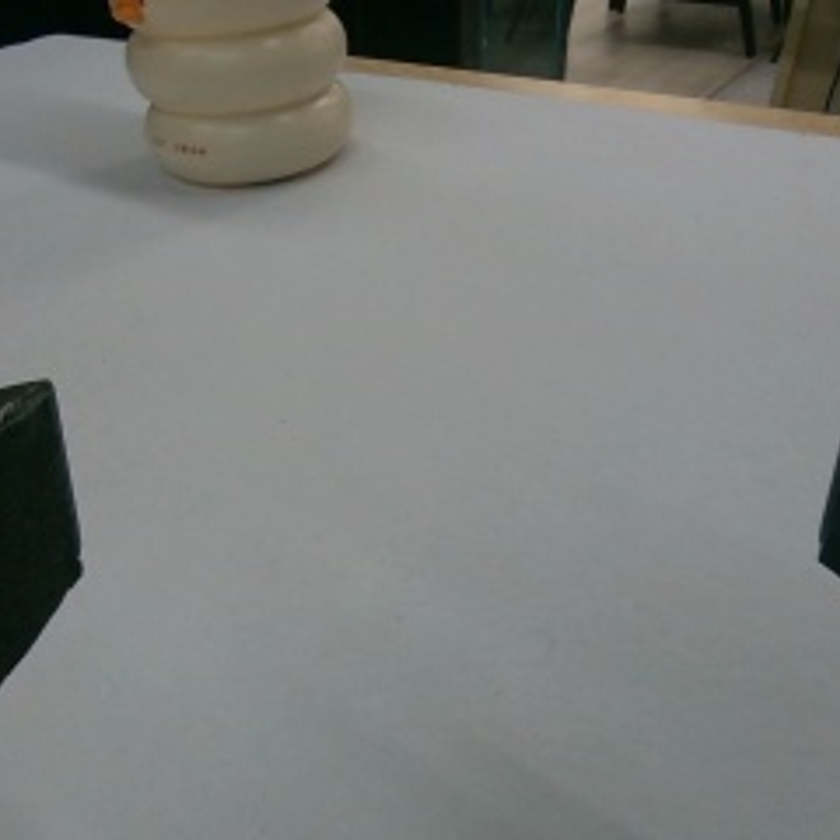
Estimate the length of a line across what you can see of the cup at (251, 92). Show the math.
Physical size ≈ 9.3 cm
Edges: (141, 92), (344, 92)
Size in pixels = 344 - 141 = 203 px
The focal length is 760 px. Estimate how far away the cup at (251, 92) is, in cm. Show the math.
Distance = focal length * physical size / size in pixels = 760 * 9.3 / 203 = 34.8 cm
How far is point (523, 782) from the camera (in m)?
0.14
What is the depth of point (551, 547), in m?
0.18
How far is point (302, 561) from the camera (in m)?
0.18
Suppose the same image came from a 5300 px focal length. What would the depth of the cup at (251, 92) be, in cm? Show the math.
Distance = focal length * physical size / size in pixels = 5300 * 9.3 / 203 = 242.8 cm
